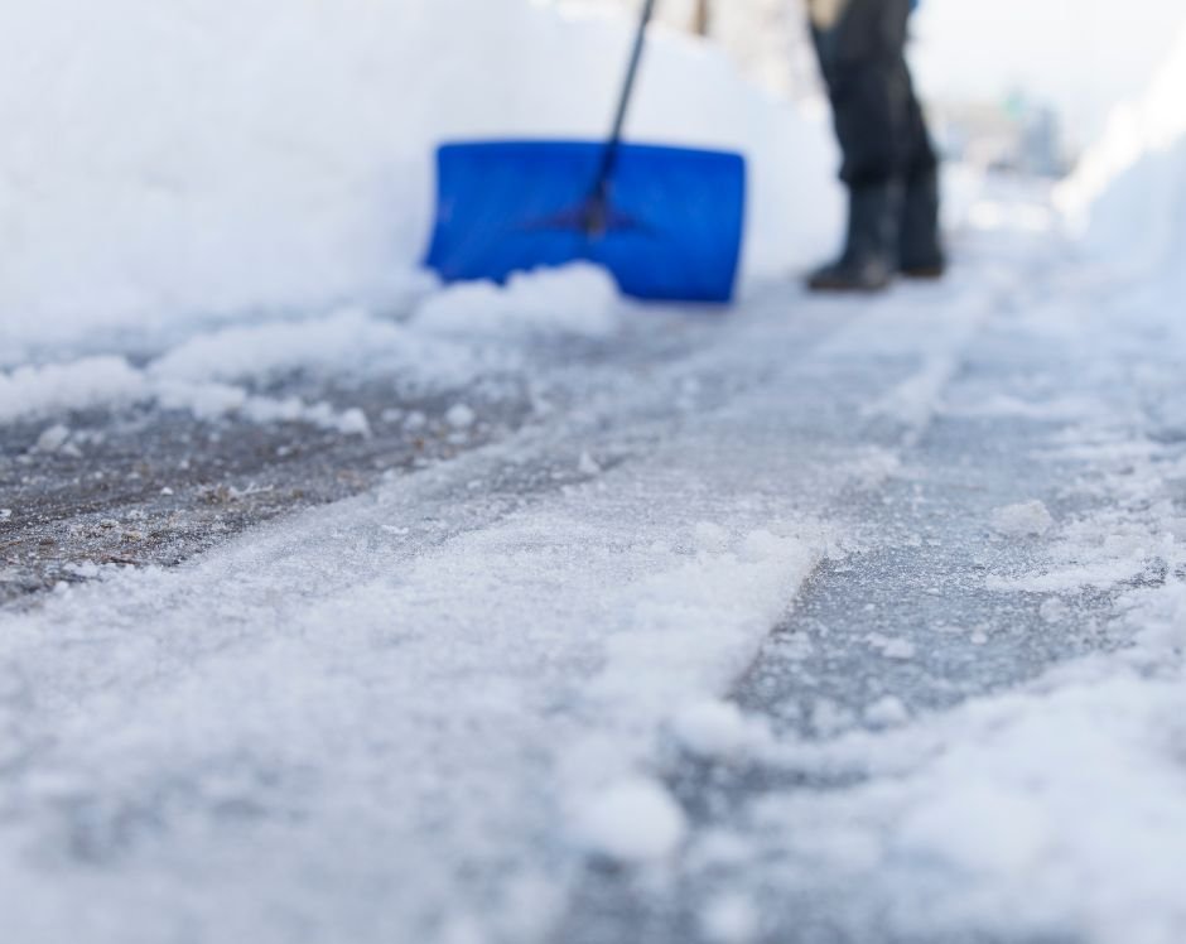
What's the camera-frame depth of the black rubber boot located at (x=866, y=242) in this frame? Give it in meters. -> approximately 3.98 m
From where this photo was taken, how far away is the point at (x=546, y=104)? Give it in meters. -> approximately 4.40 m
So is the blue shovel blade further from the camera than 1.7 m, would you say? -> yes
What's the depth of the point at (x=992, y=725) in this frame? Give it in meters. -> approximately 1.86 m
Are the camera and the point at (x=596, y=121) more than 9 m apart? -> no
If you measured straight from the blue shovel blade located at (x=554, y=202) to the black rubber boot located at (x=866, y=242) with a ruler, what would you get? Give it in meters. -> approximately 0.80 m
